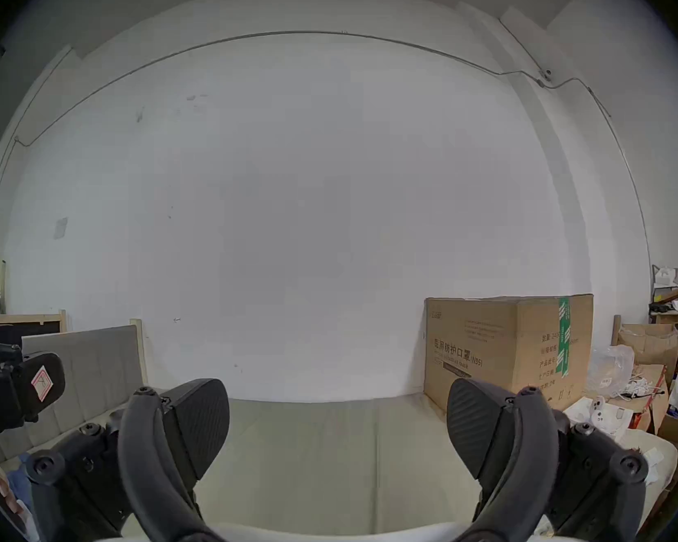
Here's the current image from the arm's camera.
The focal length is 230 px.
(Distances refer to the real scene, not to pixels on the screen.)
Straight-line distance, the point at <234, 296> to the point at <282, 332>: 28.4 centimeters.
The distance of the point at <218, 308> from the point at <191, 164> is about 82.6 centimeters.
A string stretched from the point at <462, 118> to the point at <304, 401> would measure 200.3 centimeters.
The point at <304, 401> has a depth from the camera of 99.1 centimeters.
